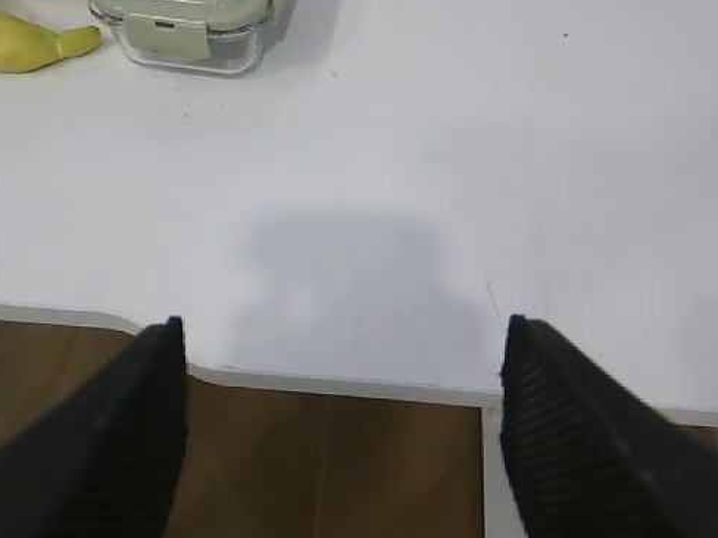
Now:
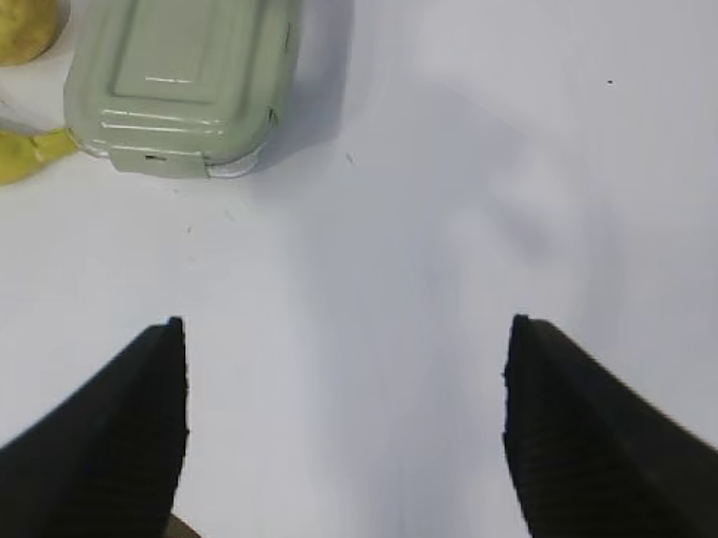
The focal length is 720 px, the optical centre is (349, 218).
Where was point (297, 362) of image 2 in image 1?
[274, 220]
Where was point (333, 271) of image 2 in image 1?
[313, 154]
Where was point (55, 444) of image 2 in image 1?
on the gripper
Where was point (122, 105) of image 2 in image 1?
out of view
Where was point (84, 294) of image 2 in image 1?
[82, 158]
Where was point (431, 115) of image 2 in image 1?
[409, 49]
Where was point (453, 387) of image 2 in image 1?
[418, 247]
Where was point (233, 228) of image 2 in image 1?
[225, 118]
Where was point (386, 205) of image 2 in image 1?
[365, 109]
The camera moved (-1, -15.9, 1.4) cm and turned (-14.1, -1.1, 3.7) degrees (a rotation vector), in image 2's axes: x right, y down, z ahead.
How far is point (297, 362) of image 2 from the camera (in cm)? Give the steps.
In image 1: (274, 220)
Lens distortion: small
With the camera's turn undone = (274, 220) rotated by (14.1, 1.1, -3.7) degrees = (280, 44)
Parallax in y = 44 - 362 = -318 px
Pixels from centre = 44 - 218 = -174 px
Depth = (focal length · move down - pixels from centre · move ahead) / parallax = (720 · (-15.9) - (-174) · 1.4) / (-318) = (-11448 - (-243.6)) / (-318) = -11204.4 / (-318) = 35.2 cm
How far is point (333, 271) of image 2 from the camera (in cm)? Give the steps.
In image 1: (313, 154)
Lens distortion: small
With the camera's turn undone = (313, 154) rotated by (14.1, 1.1, -3.7) degrees = (315, -30)
Parallax in y = -30 - 271 = -301 px
Pixels from centre = -30 - 218 = -248 px
Depth = (focal length · move down - pixels from centre · move ahead) / parallax = (720 · (-15.9) - (-248) · 1.4) / (-301) = (-11448 - (-347.2)) / (-301) = -11100.8 / (-301) = 36.9 cm
